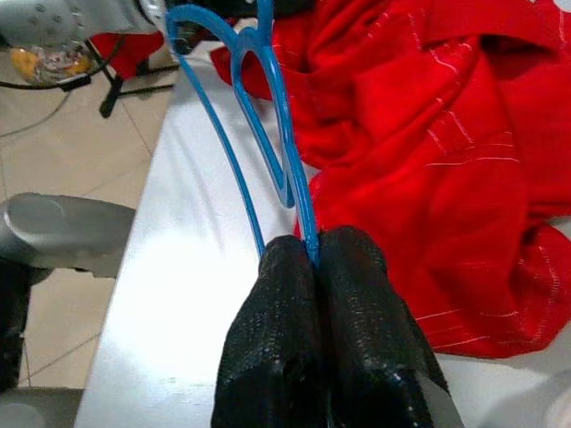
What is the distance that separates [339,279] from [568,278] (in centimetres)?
14.1

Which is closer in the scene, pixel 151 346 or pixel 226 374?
pixel 226 374

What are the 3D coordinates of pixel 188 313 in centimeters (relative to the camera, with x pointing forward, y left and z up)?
(22.0, 5.8, -5.9)

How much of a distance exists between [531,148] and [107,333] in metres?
0.26

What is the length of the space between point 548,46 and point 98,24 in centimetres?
31.3

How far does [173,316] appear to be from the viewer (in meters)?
0.22

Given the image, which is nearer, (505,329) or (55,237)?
(505,329)

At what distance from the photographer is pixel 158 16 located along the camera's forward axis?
0.27m

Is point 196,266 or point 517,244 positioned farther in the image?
point 196,266

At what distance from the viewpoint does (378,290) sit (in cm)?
6.7

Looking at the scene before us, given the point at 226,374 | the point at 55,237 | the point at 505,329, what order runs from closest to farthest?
1. the point at 226,374
2. the point at 505,329
3. the point at 55,237

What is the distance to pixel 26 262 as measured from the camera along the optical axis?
0.38m

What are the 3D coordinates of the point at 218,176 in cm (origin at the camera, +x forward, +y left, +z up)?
(27.7, 5.1, 2.8)

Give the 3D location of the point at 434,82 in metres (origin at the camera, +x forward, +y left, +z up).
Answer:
(0.204, -0.082, 0.072)

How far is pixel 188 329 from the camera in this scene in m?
0.21

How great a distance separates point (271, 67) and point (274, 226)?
0.487 feet

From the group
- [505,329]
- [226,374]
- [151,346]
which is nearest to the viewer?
[226,374]

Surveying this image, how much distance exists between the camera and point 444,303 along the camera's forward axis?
0.18 meters

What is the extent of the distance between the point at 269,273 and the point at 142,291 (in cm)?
18.5

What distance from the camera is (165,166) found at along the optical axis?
0.962 feet

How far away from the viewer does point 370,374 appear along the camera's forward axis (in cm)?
5.6

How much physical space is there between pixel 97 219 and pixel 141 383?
0.923 ft

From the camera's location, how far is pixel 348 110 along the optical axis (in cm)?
23.0
